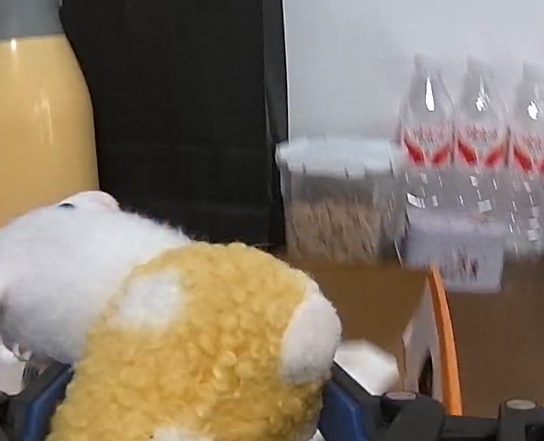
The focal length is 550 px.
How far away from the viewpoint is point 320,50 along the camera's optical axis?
63.7 cm

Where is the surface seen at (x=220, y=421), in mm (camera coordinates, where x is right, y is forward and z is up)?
(-9, 101, -39)

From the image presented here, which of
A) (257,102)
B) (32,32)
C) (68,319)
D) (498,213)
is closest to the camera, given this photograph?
(68,319)

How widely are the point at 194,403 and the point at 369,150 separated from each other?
0.49 m

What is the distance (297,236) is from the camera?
0.57 metres

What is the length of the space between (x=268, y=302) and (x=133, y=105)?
0.52 m

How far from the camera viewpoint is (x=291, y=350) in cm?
11.1

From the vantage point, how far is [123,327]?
0.369 feet

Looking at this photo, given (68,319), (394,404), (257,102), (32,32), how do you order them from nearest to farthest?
(394,404) → (68,319) → (32,32) → (257,102)

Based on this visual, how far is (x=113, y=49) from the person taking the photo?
1.901 feet

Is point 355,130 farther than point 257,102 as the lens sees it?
Yes

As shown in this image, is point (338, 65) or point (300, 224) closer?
point (300, 224)

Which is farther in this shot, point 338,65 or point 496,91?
point 338,65

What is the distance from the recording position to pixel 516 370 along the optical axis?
0.40 meters

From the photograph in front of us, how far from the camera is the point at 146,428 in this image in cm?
9.5

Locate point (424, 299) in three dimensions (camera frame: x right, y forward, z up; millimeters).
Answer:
(115, 400, -57)

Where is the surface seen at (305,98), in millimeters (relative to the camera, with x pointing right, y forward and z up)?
(42, 657, 147)

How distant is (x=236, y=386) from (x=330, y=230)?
45.4 cm

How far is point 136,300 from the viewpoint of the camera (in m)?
0.12

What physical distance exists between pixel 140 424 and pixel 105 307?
0.04 m

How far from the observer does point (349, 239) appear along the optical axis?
55.0cm

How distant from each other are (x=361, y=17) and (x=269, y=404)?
1.924 ft

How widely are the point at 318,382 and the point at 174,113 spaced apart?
0.50 m
